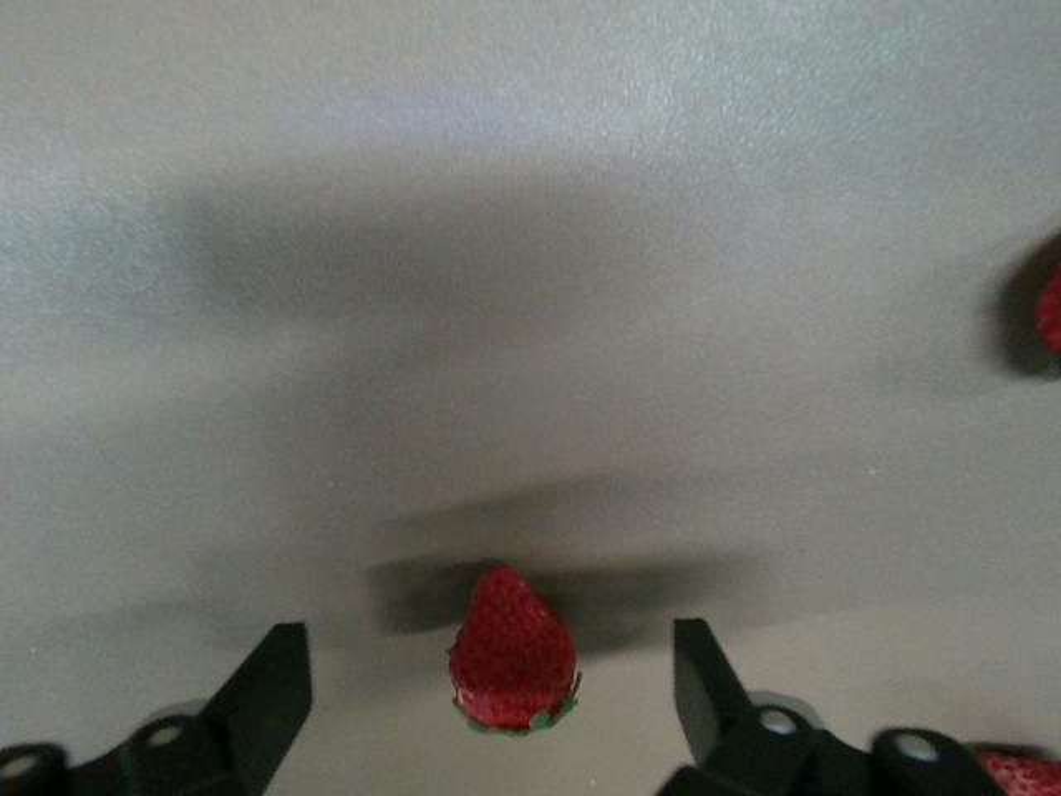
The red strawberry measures 0.030 m across.
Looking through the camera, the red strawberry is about 0.149 m away.
